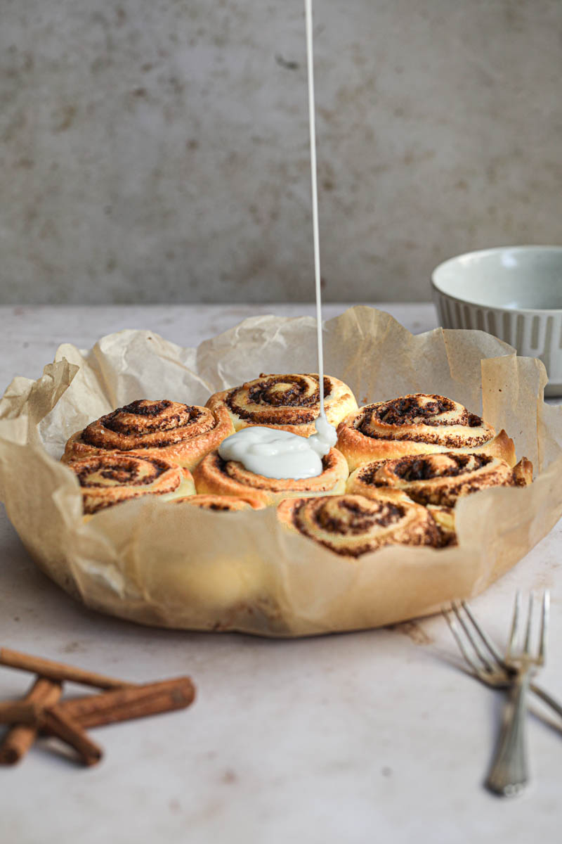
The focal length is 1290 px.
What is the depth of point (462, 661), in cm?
59.4
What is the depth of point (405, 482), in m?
0.71
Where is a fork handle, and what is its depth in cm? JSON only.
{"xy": [511, 743], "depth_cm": 53.9}
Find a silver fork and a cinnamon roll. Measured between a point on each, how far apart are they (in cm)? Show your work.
Silver fork: at (511, 679), depth: about 57.4 cm
Cinnamon roll: at (439, 477), depth: about 70.3 cm
Offset across the image: about 8.6 cm
Depth offset = 70.3 - 57.4 = 12.9 cm
Straight-line distance = sqrt(offset across the image^2 + depth offset^2) = sqrt(8.6^2 + 12.9^2) = 15.5 cm
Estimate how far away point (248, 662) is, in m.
0.60
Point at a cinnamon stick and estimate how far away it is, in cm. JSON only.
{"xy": [131, 702], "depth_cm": 55.7}
